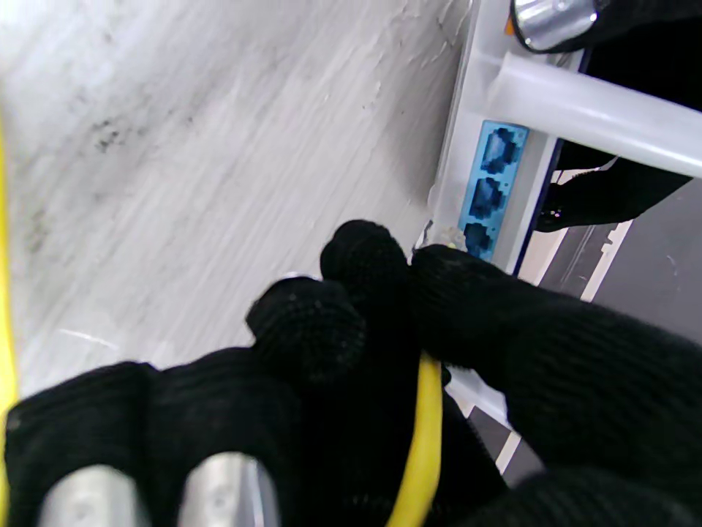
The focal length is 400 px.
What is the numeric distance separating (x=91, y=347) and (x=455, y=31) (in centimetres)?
21.0

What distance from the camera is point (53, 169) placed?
9.3 cm

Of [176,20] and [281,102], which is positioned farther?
[281,102]

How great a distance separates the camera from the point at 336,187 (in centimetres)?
17.0

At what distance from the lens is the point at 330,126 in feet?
0.512

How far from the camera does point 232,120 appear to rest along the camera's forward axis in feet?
0.402

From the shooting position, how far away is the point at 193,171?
4.68 inches

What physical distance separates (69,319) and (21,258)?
20 millimetres

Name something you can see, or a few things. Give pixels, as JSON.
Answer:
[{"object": "Ethernet cable", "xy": [425, 440]}, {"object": "plug", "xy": [444, 236]}]

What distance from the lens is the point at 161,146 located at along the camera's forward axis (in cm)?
10.9

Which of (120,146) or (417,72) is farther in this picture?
(417,72)

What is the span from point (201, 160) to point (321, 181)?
53 mm

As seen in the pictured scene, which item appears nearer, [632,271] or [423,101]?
[423,101]

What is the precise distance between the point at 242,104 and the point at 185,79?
1.9 centimetres

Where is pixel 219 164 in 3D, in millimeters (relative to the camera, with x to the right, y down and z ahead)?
(-40, -30, 124)

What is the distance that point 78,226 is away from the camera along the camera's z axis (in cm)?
10.0

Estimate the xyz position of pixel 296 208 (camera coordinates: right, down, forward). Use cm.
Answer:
(-2.1, -2.1, 15.5)

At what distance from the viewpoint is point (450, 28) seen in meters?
0.198
